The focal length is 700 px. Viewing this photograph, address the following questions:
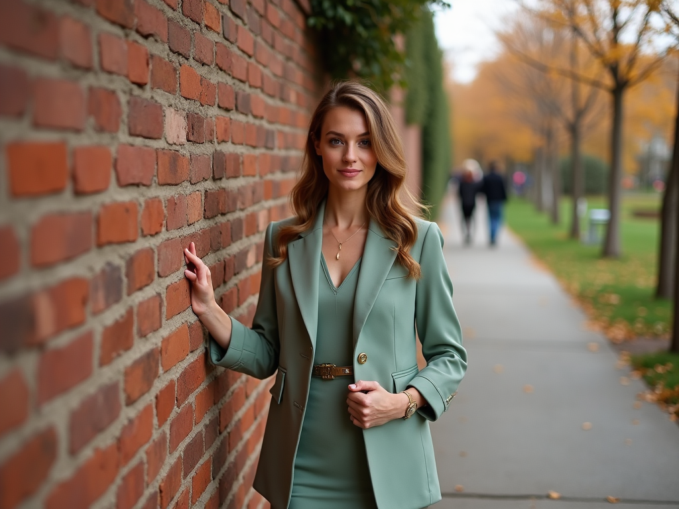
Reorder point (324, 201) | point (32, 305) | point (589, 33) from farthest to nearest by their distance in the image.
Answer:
point (589, 33) > point (324, 201) > point (32, 305)

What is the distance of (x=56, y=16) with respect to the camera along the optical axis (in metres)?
1.27

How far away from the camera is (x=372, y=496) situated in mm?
2371

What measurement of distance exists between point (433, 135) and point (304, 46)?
62.6ft

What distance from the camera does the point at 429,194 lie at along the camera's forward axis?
18.2 metres

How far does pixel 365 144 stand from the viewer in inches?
98.3

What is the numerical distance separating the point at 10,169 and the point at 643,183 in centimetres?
6112

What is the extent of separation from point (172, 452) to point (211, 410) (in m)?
0.43

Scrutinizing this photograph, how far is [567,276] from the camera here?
475 inches

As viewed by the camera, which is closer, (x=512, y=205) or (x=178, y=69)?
(x=178, y=69)

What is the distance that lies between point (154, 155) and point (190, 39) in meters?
0.50

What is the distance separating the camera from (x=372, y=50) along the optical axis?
16.5 ft

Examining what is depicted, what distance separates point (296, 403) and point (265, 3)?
1838 mm

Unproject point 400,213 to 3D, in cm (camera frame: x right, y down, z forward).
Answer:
(22, -15, 254)

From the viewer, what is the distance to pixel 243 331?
2473 mm

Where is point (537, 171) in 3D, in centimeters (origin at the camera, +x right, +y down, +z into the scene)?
(902, -376, 3203)

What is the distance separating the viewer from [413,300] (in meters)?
2.47

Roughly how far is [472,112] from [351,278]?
1433 inches

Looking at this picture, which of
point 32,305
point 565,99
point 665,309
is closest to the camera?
point 32,305

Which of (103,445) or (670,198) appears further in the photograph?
(670,198)

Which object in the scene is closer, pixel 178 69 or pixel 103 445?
pixel 103 445

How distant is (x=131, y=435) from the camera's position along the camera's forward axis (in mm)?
1695

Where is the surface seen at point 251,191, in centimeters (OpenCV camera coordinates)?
(-38, -28, 305)
